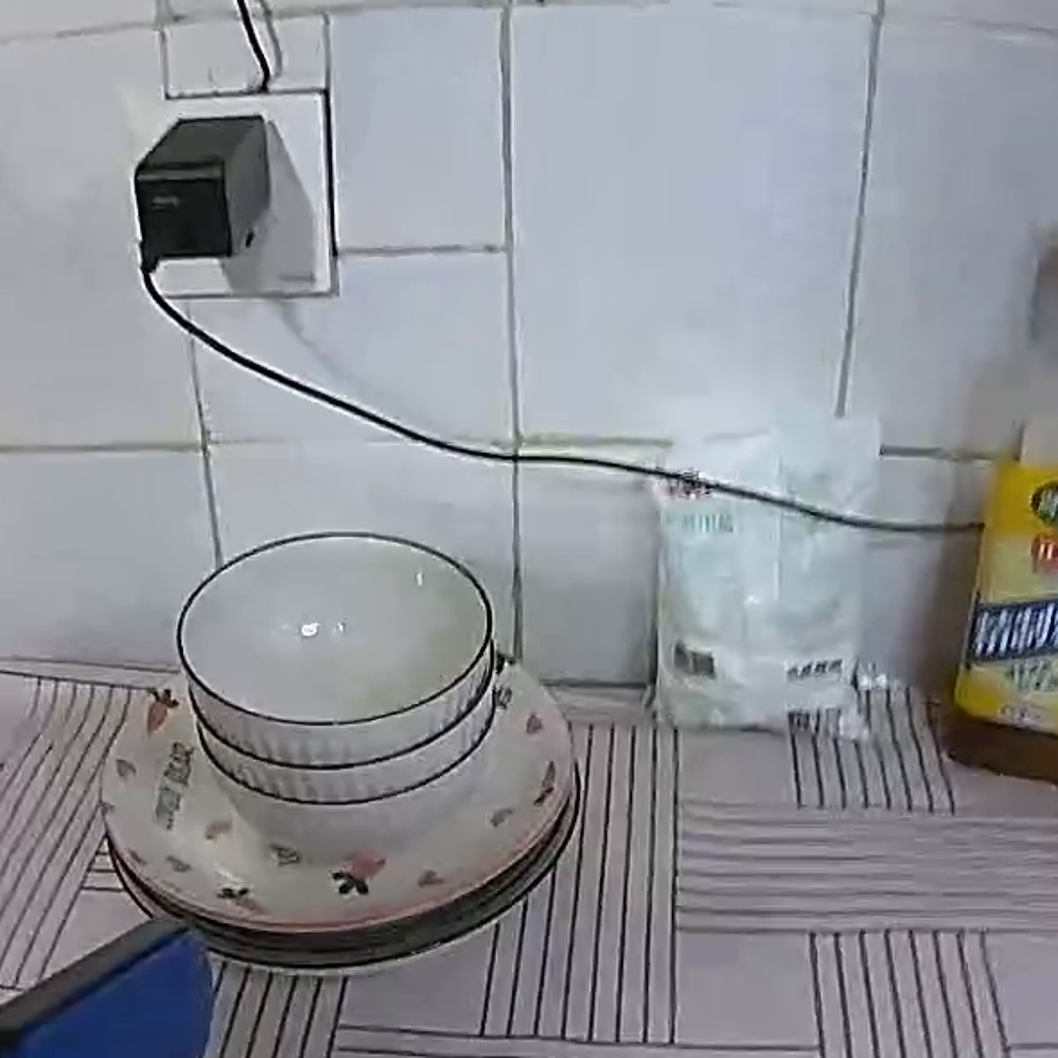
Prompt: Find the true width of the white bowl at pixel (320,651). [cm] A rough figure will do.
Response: 12

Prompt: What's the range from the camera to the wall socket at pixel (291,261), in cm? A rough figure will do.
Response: 56

